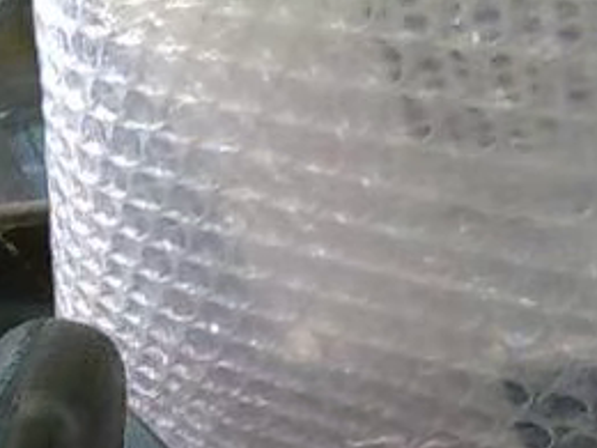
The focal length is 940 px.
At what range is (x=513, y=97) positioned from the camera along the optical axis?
14.8 centimetres

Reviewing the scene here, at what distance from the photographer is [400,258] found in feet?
0.543

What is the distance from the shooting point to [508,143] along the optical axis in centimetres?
15.1

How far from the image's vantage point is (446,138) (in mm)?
156

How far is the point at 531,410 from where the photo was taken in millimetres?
164

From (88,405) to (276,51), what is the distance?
0.096m

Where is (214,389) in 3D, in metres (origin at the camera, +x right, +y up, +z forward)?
(-0.019, -0.038, 0.213)

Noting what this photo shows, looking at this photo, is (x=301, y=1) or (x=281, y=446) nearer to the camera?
(x=301, y=1)

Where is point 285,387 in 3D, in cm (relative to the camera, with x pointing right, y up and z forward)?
(-0.3, -3.5, 19.8)

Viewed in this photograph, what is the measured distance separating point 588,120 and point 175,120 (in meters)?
0.075

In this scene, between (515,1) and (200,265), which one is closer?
(515,1)

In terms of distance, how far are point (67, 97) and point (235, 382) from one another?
0.234ft

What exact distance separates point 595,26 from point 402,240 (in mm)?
48

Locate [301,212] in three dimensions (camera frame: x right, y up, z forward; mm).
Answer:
(1, 2, 174)

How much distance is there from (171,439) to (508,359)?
0.338 ft

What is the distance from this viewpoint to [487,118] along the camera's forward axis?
0.151m

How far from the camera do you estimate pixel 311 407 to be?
7.70 inches

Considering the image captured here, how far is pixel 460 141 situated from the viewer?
15.5cm

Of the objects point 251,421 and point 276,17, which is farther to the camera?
point 251,421

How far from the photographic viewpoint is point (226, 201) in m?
0.183

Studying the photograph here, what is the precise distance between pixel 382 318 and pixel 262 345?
0.112 feet
